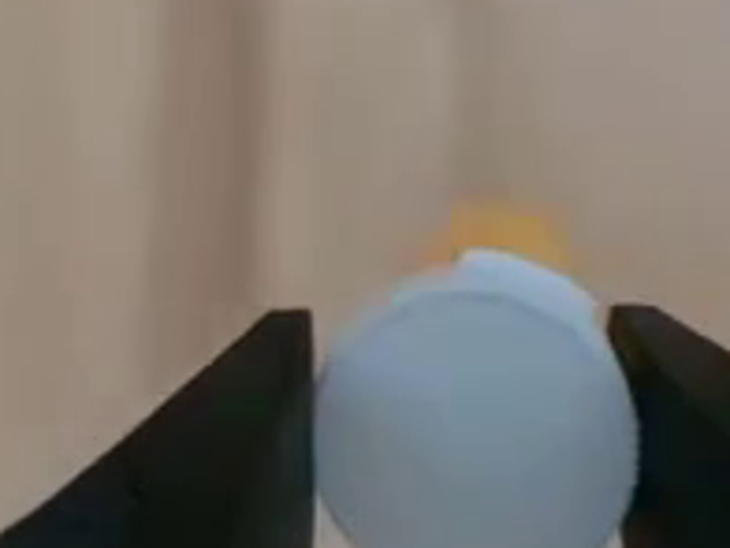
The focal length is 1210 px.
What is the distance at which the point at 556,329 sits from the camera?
0.328 ft

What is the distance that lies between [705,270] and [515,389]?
0.487 ft

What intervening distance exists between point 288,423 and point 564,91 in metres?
0.170

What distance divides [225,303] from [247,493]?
0.186 metres

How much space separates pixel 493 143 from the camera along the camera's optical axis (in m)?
0.244

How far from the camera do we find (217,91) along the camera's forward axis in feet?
0.831

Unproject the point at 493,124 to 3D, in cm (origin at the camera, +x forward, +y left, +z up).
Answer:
(24.4, -2.6, 3.1)

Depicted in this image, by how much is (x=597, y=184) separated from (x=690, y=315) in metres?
0.031

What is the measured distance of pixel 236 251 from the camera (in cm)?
25.5

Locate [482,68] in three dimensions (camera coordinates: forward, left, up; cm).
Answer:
(24.4, -2.4, 4.2)

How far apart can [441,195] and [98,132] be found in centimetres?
7.6

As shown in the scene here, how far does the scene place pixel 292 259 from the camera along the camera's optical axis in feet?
0.831

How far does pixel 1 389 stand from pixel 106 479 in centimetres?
20.4

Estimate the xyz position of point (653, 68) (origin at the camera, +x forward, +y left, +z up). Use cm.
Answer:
(23.8, -5.8, 4.1)

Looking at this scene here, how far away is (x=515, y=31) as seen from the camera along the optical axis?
24.2cm

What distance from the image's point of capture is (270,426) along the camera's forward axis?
81 millimetres

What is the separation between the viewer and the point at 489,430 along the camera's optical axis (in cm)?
10.3

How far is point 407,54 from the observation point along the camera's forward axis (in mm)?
246
